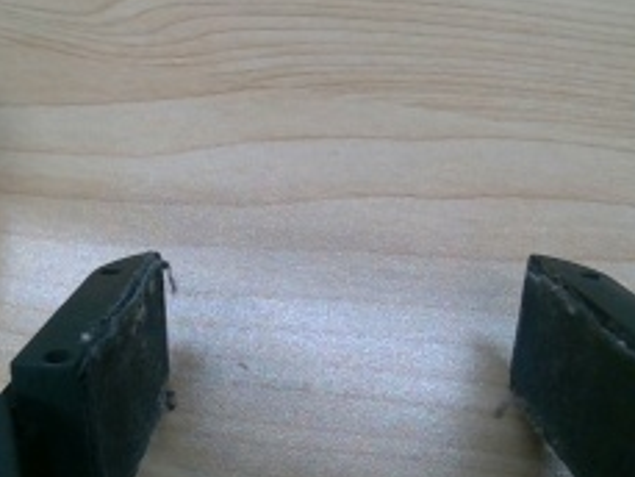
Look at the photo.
Identify whichever of point x=472, y=264 and point x=450, y=70 lies farther from the camera.
=> Looking at point x=472, y=264 and point x=450, y=70, the one further back is point x=450, y=70.
is point x=611, y=356 nearer to camera compared to point x=151, y=461
=> yes
is point x=417, y=184 more distant from the lens than point x=37, y=389
=> yes
